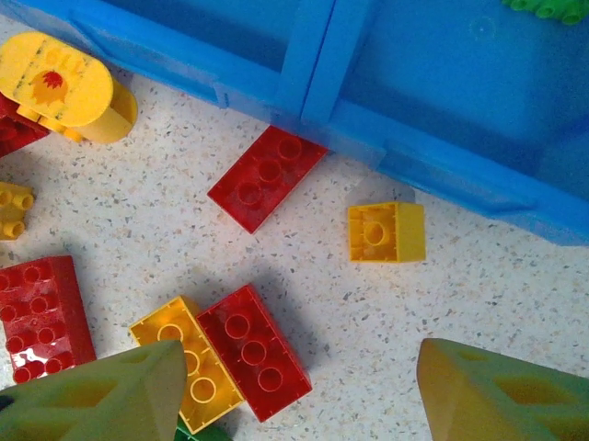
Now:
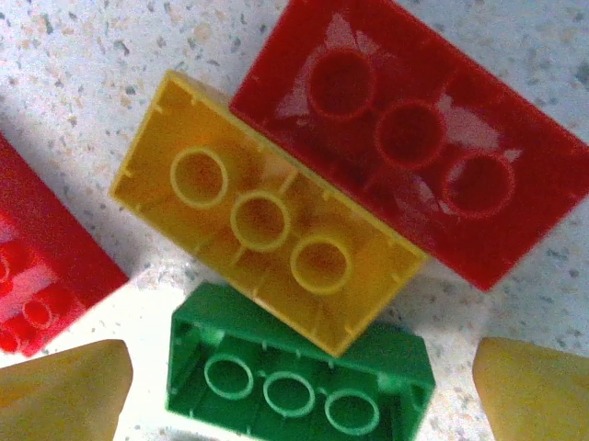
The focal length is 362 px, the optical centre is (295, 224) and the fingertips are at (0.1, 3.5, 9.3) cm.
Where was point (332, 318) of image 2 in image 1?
[198, 415]
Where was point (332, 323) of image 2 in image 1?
[197, 418]
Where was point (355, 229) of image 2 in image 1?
[223, 379]
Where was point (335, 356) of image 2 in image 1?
[193, 434]
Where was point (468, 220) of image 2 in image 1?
[266, 391]
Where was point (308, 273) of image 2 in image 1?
[197, 392]
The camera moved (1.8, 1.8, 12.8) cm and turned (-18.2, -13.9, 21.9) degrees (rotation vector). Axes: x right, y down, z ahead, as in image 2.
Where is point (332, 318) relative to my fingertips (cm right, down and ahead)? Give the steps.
Same point in image 1: (198, 415)
Lens distortion: small, but the shift is too small to rely on once the turn is undone
Depth by eye ≈ 8.5 cm
Right of the camera = (x - centre x) · depth / focal length = (332 - 295) · 8.5 / 362 = 0.9 cm
Down from the camera = (y - centre y) · depth / focal length = (318 - 224) · 8.5 / 362 = 2.2 cm
Offset = (right, down, depth) - fingertips = (0.9, 2.2, 8.5) - (0.1, 3.5, 9.3) = (0.8, -1.3, -0.8) cm
Between the fingers? maybe
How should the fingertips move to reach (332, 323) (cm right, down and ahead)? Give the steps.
Same point in image 1: (197, 418)
Lens distortion: small, but the shift is too small to rely on once the turn is undone
Depth by eye ≈ 8.5 cm
Right of the camera = (x - centre x) · depth / focal length = (332 - 295) · 8.5 / 362 = 0.9 cm
Down from the camera = (y - centre y) · depth / focal length = (323 - 224) · 8.5 / 362 = 2.3 cm
Offset = (right, down, depth) - fingertips = (0.9, 2.3, 8.5) - (0.1, 3.5, 9.3) = (0.8, -1.2, -0.8) cm
Between the fingers? maybe
